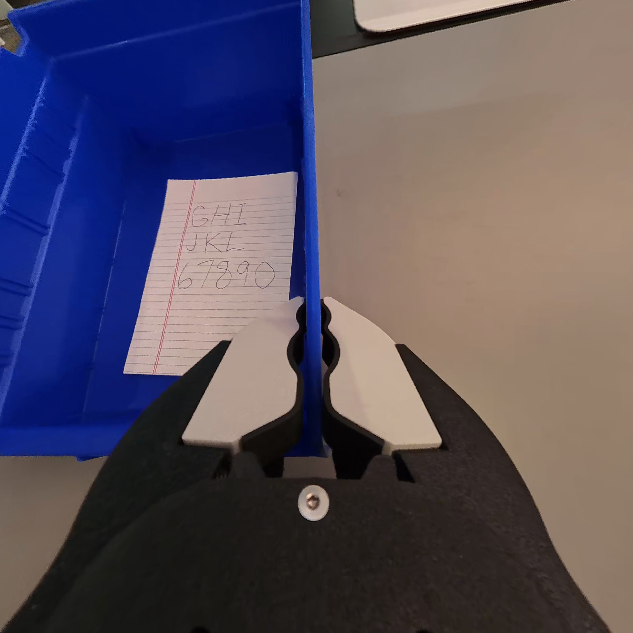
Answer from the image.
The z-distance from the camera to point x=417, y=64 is 25.5 cm.
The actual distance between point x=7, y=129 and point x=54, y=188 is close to 3.8 cm.
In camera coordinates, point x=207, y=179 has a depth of 25.0 cm.
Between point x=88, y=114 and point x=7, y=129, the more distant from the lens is point x=88, y=114.
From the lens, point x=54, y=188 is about 20.1 cm away.
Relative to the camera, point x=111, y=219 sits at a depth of 24.2 cm.
